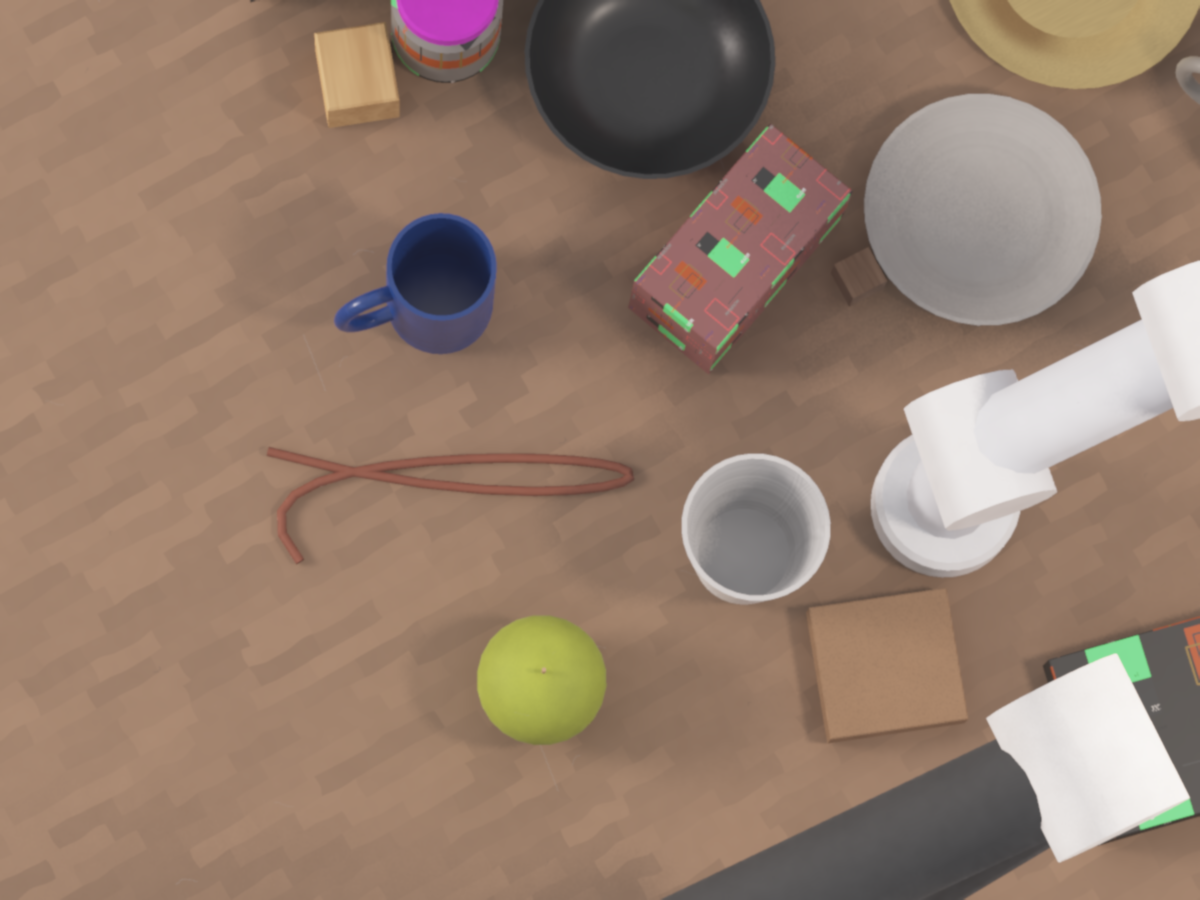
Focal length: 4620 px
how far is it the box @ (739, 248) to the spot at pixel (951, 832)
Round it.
2 feet
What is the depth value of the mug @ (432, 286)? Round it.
9 feet
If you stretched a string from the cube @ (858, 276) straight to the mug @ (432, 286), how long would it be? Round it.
1 foot
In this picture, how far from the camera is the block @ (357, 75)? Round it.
9 feet
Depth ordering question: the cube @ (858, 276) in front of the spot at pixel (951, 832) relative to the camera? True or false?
false
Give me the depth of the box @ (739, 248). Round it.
9 feet
